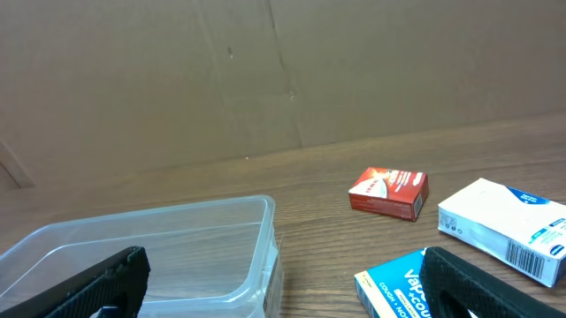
- The surface at column 502, row 23 — depth? Round it.
- approximately 47 centimeters
- Estimate the true distance between the surface at column 19, row 239 and the surface at column 404, row 167. Round it.
- approximately 75 centimeters
- Depth ordering question: the surface at column 19, row 162 in front of the surface at column 187, row 94 relative to the camera?
- no
- Quick one: depth of the surface at column 404, row 167? Round it.
- approximately 48 centimeters
